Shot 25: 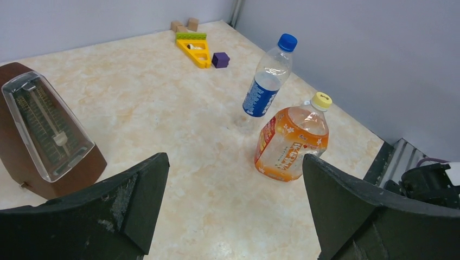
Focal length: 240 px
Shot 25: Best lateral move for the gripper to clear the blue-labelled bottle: left.
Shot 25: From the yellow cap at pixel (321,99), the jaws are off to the left as seen in the photo.
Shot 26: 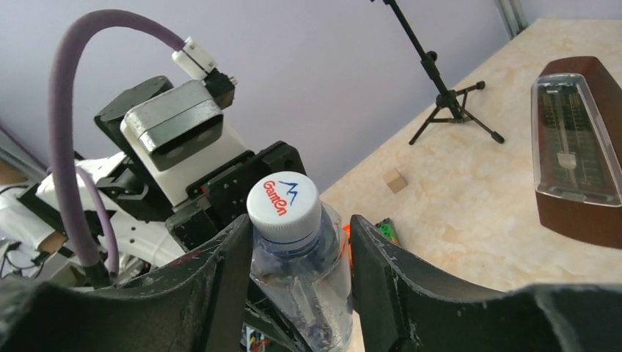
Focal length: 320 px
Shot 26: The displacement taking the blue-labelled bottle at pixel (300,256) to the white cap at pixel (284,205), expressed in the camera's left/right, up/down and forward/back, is 0.7 cm left, 2.2 cm up and 0.5 cm back.
